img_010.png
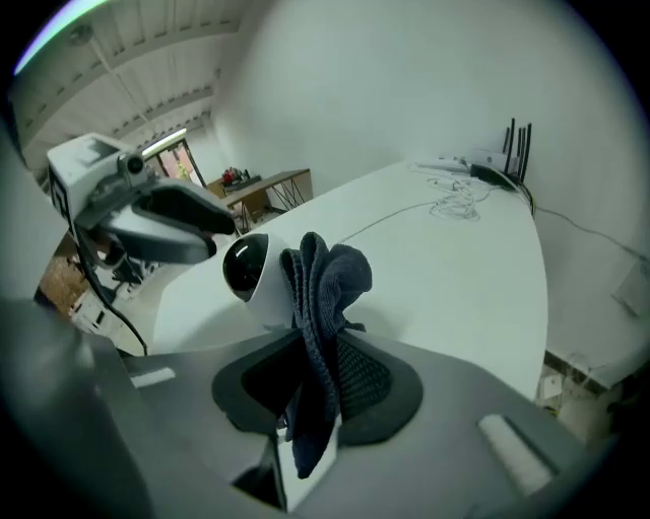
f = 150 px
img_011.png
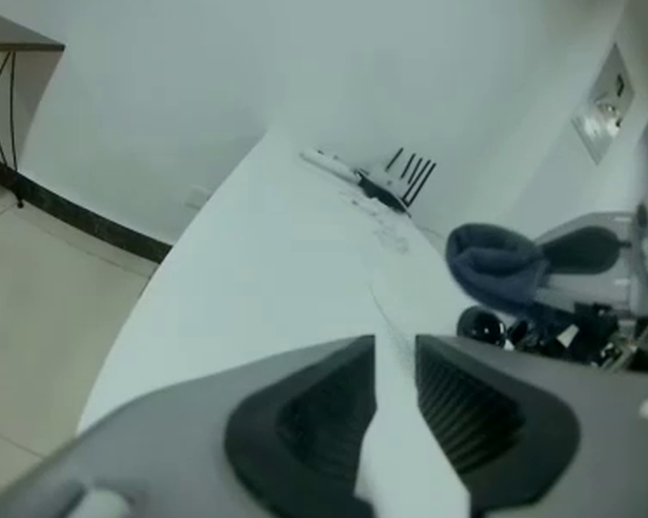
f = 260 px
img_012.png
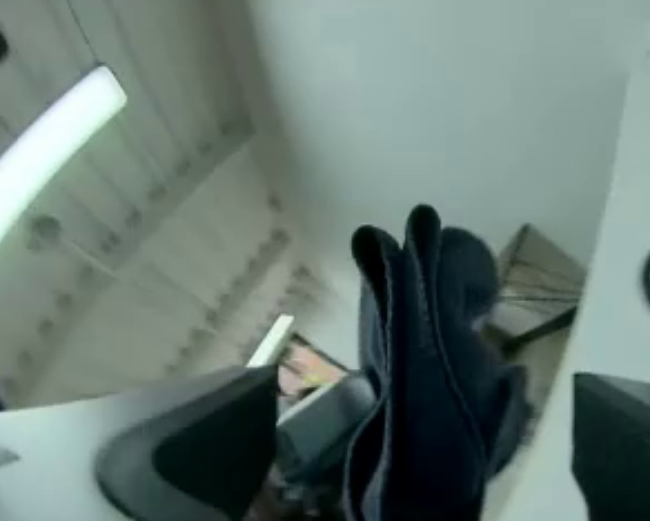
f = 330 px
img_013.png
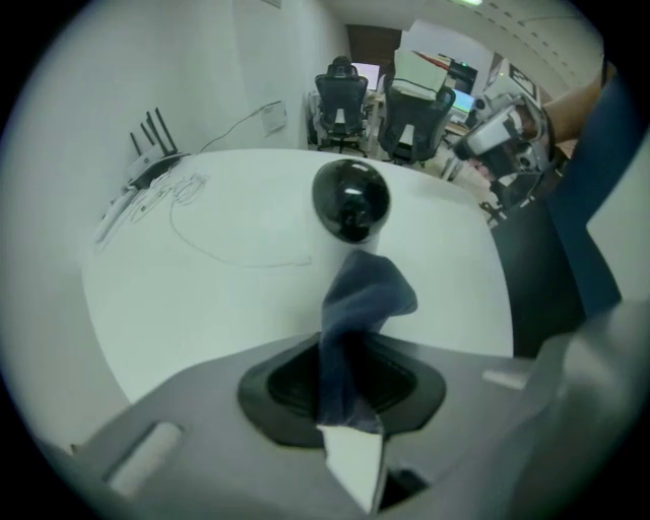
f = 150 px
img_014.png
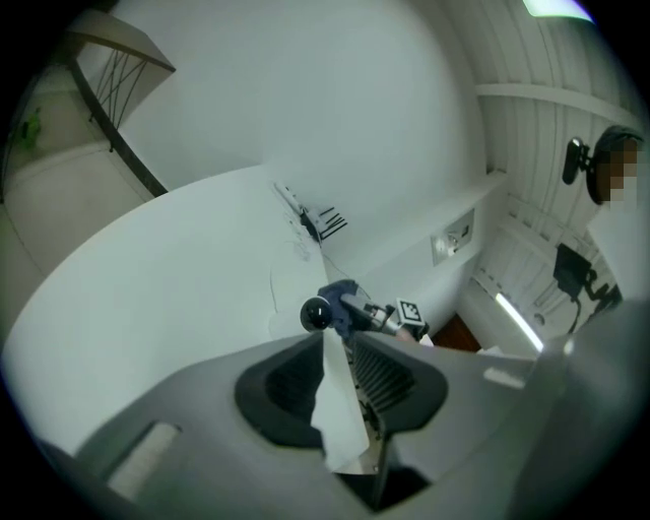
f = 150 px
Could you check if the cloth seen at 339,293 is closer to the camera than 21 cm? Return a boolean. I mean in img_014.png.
false
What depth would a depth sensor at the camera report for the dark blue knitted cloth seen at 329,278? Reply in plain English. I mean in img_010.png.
Roughly 10.2 cm.
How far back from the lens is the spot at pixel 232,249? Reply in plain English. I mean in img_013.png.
About 18.5 cm.
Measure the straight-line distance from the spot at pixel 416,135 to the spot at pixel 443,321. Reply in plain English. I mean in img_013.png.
I get 136.4 cm.
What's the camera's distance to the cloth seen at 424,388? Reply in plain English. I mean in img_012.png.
Approximately 7.6 cm.
